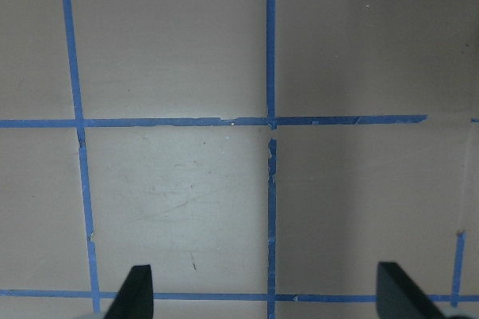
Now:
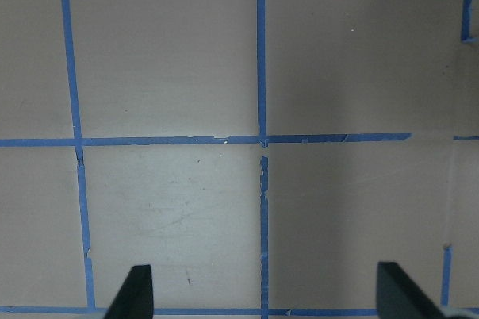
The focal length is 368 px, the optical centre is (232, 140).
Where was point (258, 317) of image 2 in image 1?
[265, 302]
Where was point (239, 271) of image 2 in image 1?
[245, 256]
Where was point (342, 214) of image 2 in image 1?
[353, 199]
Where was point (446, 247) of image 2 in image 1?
[459, 234]
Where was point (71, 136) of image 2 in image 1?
[72, 117]
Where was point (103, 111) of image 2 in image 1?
[105, 91]
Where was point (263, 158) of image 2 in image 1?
[271, 140]
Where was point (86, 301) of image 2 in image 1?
[89, 285]
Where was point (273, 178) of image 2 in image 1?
[281, 161]
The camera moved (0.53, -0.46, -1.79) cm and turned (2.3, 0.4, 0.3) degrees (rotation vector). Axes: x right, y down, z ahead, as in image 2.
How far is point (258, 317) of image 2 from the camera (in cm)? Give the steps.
Match in image 1: (265, 302)
Lens distortion: small
Without the rotation = (265, 302) rotated by (-2.3, -0.4, -0.3) degrees = (264, 320)
Shift in x = 264 - 258 = 6 px, too small to triangulate
Depth by eye ~ 50.6 cm
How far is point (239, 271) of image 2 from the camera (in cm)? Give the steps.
Match in image 1: (245, 256)
Lens distortion: small
Without the rotation = (245, 256) rotated by (-2.3, -0.4, -0.3) degrees = (243, 272)
Shift in x = 243 - 239 = 4 px, too small to triangulate
Depth by eye ~ 49.7 cm
